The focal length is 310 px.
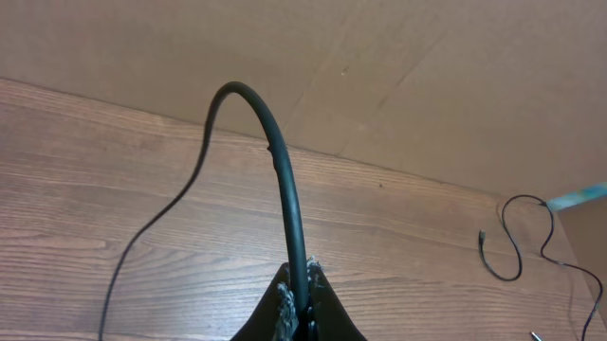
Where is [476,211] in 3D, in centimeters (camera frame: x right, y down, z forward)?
(45.0, 10.7, 80.1)

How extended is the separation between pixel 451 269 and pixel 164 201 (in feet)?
2.01

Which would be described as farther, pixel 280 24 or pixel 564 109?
pixel 564 109

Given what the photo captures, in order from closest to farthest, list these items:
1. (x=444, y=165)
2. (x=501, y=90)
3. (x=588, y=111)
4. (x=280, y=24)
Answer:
(x=280, y=24), (x=501, y=90), (x=588, y=111), (x=444, y=165)

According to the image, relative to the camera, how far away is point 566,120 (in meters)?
0.59

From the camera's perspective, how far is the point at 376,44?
465mm

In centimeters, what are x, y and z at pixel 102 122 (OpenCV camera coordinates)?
(-36.5, -8.8, 55.4)

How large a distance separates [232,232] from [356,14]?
0.40 metres

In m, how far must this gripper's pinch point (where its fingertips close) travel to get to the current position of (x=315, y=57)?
0.45

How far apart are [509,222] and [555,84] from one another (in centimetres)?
44.5

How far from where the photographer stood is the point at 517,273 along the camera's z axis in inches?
29.51

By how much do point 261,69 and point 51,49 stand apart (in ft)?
1.08

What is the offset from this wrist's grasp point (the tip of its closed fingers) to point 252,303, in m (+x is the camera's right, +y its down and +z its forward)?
(-0.083, 0.183, 0.406)

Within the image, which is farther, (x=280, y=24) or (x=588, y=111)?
(x=588, y=111)

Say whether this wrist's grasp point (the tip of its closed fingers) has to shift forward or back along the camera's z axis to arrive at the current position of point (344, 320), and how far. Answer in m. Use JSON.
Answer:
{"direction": "back", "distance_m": 0.034}

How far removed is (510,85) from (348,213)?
375mm

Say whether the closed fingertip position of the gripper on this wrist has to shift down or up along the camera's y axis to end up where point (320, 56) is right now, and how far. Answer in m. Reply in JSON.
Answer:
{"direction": "up", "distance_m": 0.214}

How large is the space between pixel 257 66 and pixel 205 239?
11.87 inches

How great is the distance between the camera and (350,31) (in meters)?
0.45

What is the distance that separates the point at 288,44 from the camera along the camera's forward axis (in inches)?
18.41

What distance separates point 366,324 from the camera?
55.3 centimetres

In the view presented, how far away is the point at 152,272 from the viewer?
0.47 meters

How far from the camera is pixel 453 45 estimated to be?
463 mm

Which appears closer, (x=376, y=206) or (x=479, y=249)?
(x=376, y=206)

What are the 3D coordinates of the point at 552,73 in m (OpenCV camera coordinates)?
(0.406, -0.160, 0.500)

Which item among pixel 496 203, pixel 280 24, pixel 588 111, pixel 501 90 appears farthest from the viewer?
pixel 496 203

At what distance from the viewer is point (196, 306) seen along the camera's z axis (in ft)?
1.54
